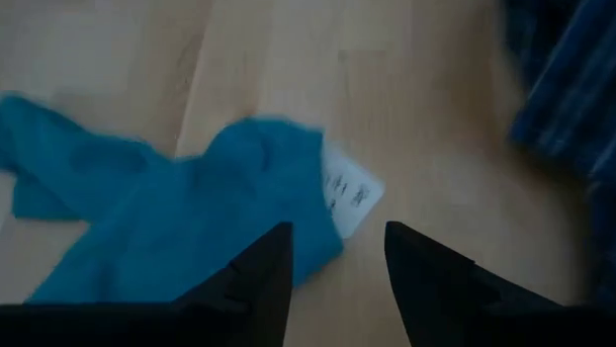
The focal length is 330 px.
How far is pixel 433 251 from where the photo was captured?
0.260 feet

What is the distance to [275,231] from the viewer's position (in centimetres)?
9.4

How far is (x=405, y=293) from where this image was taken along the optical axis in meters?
0.087

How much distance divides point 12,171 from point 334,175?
17.5 cm

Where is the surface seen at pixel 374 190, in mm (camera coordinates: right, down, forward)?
(36, 9, 178)

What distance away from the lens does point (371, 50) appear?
8.18 inches

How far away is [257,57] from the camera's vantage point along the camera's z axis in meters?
0.211

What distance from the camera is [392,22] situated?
0.212 m

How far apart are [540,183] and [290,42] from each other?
0.167m

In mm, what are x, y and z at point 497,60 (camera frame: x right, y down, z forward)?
(115, -69, 200)

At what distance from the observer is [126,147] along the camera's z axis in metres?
0.161

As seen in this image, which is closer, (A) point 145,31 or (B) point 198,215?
(B) point 198,215

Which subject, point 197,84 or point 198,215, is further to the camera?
point 197,84

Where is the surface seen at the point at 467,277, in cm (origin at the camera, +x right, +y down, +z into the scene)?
(3.2, 2.1, 6.6)

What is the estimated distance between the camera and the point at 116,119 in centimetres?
19.9

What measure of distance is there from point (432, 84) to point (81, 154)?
0.646 feet

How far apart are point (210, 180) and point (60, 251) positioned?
97mm

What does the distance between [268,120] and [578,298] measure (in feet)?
0.578

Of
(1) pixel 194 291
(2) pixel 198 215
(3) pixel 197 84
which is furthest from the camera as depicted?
(3) pixel 197 84

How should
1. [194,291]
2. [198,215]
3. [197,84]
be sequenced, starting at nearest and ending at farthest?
[194,291] → [198,215] → [197,84]

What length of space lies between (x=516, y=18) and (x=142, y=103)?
22.7cm

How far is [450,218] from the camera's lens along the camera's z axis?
0.574ft

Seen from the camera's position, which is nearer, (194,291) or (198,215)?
(194,291)
